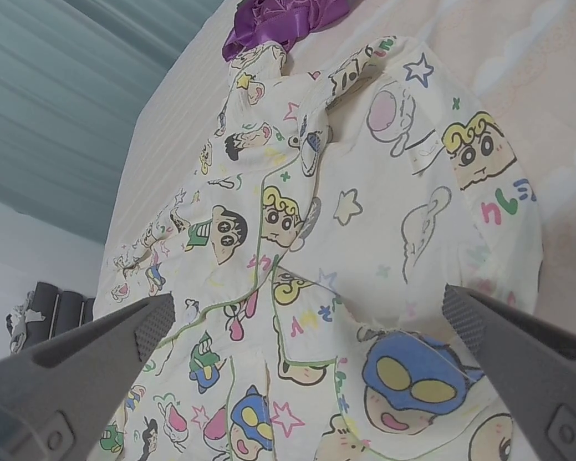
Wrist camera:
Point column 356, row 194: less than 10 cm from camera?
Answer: no
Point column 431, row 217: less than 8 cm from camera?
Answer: no
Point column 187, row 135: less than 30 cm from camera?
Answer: no
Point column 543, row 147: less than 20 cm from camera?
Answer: yes
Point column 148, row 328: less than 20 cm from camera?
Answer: yes
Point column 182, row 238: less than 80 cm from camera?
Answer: yes
